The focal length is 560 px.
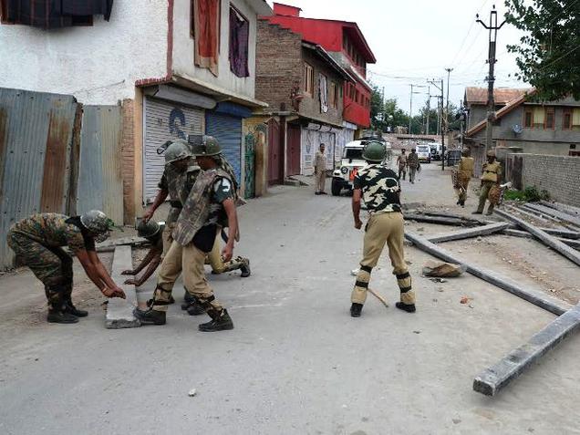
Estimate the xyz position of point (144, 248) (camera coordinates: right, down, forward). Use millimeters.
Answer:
(-2388, 509, 9258)

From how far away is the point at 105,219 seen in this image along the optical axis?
502 centimetres

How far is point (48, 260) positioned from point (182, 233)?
4.52 ft

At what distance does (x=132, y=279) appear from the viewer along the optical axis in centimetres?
695

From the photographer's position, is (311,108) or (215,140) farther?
(311,108)

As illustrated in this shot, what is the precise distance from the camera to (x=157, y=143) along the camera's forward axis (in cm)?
1217

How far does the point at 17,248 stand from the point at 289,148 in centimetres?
2180

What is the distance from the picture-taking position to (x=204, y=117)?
14.7 metres

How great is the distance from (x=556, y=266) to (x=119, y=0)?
9.37 m

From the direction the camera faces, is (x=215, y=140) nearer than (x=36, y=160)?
Yes

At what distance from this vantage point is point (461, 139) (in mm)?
49875

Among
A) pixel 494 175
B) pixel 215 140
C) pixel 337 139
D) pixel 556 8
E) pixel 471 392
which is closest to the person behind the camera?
pixel 471 392

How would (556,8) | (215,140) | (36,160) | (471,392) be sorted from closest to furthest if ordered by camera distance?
(471,392) → (215,140) → (36,160) → (556,8)

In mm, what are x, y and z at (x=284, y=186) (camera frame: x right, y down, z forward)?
(-255, -1336, 24297)

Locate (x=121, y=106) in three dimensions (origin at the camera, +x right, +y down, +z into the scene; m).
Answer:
(-3.22, -2.13, 10.80)

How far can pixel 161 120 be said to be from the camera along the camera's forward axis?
1228 centimetres

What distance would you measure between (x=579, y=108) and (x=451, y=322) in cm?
4086

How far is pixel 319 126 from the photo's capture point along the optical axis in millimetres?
30531

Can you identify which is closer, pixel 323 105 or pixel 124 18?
pixel 124 18

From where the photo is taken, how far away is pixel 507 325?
5.48m

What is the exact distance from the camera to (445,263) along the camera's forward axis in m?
7.83

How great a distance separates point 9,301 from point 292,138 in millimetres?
21517

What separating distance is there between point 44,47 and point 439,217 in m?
9.28
